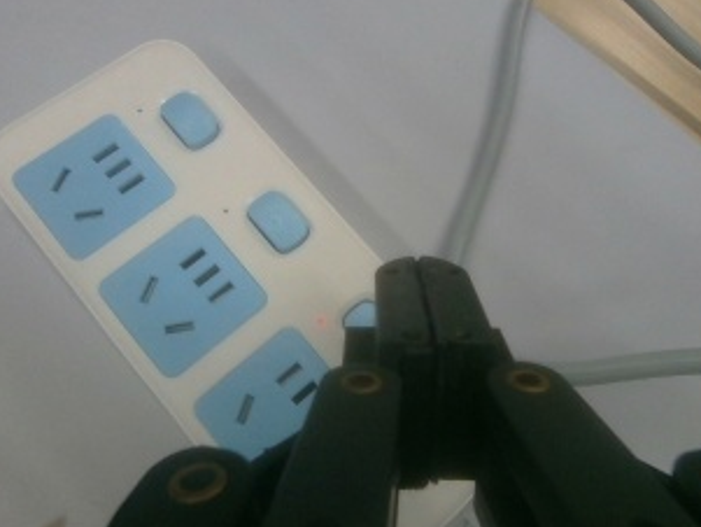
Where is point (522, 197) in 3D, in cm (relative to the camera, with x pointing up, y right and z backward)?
(2.5, 6.6, -19.0)

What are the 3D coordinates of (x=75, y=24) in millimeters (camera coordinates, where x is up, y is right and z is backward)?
(91, -105, -197)

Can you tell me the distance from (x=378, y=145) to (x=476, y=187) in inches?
1.57

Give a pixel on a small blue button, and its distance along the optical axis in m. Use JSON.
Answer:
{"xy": [278, 222], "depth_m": 0.149}

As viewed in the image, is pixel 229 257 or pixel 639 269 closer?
pixel 229 257

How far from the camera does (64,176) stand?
5.88 inches

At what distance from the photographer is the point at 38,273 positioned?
171 millimetres

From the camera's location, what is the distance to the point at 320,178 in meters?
0.186

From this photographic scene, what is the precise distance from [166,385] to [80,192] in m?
0.062

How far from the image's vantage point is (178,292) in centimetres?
14.3

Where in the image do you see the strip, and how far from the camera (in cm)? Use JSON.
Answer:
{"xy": [140, 236], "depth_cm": 14.6}

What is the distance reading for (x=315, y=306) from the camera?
0.144 metres

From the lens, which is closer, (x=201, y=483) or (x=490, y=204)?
(x=201, y=483)

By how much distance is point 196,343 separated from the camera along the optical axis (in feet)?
0.457

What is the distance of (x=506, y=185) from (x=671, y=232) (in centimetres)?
6.8

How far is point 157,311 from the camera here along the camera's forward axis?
0.141 m

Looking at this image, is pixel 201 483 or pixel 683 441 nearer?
pixel 201 483

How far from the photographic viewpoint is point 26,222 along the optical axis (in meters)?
0.145
